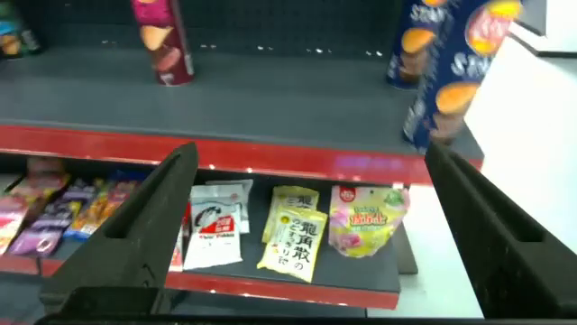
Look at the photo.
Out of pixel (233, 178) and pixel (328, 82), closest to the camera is pixel (328, 82).
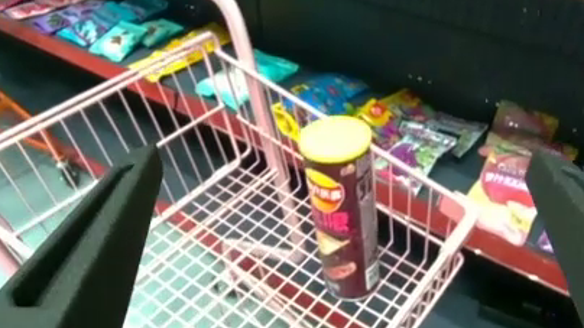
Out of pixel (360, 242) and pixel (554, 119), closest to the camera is pixel (360, 242).
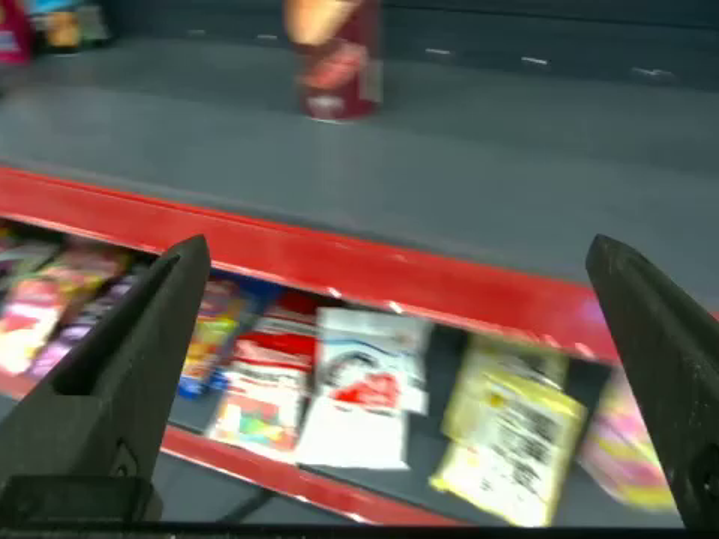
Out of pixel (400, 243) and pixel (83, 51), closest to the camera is pixel (400, 243).
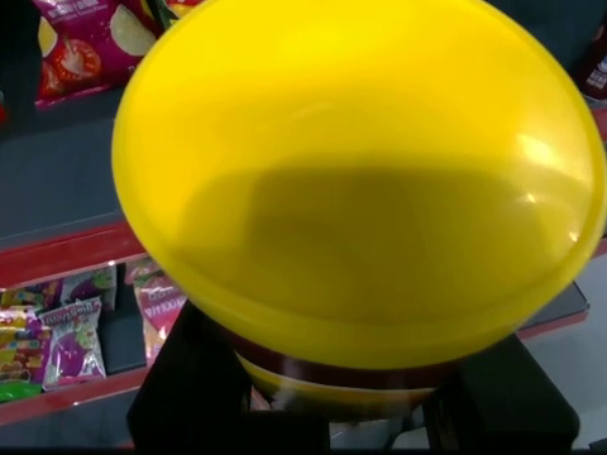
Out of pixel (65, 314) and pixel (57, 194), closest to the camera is pixel (57, 194).
